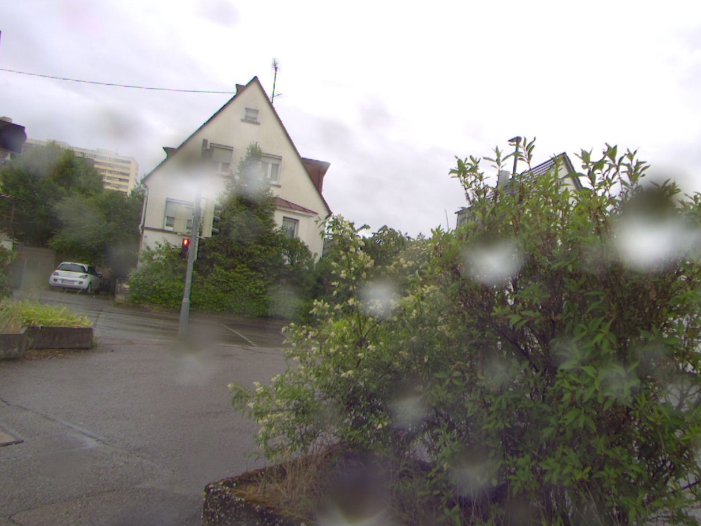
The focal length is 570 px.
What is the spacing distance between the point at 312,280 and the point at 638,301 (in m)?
24.4

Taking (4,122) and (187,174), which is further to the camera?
(187,174)

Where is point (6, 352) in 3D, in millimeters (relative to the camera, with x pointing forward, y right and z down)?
(7574, -4168, 1079)

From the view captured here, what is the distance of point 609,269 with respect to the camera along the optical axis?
1.87m

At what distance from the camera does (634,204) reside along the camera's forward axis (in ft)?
6.64

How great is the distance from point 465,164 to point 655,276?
1.06 m

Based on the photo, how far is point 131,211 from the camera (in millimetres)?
32197

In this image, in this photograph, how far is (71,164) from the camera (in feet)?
135

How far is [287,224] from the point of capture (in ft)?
88.8

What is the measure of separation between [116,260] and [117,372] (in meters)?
26.9

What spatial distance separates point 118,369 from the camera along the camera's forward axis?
8.05 meters

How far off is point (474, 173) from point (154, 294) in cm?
2393

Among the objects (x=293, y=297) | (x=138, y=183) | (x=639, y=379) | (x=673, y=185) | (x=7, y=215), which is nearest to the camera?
(x=639, y=379)

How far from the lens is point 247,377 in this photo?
8.33 metres

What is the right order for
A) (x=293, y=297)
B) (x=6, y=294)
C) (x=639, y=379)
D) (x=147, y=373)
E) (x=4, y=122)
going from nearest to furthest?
(x=639, y=379), (x=4, y=122), (x=147, y=373), (x=6, y=294), (x=293, y=297)

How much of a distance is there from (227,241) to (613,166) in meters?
24.4

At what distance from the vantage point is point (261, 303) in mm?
25257

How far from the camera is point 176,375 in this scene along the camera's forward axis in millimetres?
8073

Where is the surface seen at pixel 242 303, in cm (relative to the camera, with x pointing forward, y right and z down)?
(2519, -452, 171)

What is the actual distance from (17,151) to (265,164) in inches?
911

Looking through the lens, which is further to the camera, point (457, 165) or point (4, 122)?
point (4, 122)

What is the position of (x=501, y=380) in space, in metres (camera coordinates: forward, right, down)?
(2.63, 0.72, 0.54)

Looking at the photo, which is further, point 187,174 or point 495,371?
point 187,174
